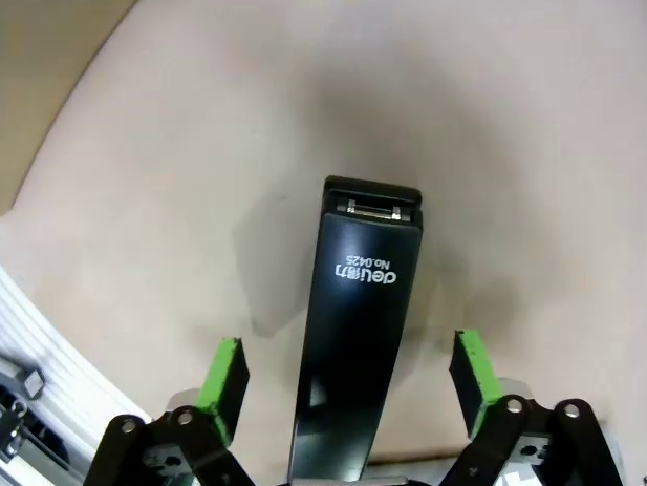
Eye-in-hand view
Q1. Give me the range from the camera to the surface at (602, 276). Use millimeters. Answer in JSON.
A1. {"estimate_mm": 128}

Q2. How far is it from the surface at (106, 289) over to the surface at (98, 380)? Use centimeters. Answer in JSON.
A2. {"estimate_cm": 33.9}

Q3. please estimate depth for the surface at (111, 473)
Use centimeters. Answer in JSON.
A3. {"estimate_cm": 7.2}

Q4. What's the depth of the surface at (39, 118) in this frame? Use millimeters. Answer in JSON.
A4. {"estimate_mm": 112}

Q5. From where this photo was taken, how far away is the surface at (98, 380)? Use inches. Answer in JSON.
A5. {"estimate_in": 15.8}

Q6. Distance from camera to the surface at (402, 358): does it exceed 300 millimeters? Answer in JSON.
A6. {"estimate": false}

